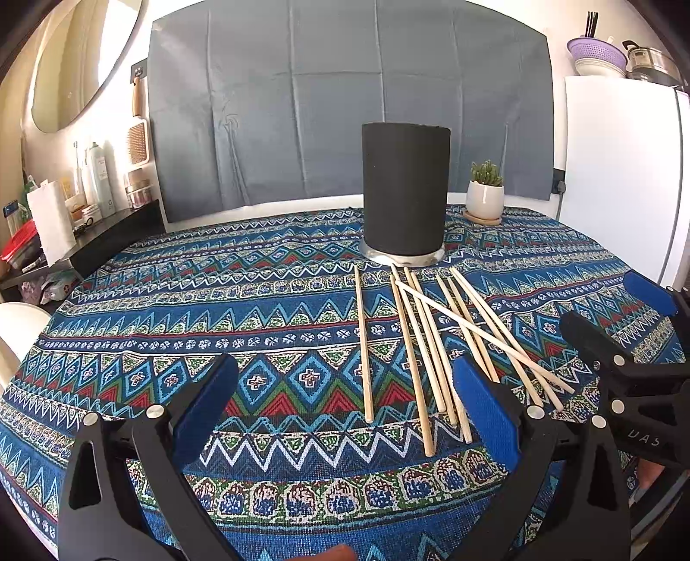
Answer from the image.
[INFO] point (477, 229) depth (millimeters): 417
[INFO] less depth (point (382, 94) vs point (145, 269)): point (145, 269)
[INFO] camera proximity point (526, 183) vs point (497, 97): point (497, 97)
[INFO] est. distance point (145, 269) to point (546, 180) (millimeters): 1059
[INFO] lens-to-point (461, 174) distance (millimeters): 614
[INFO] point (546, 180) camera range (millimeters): 631
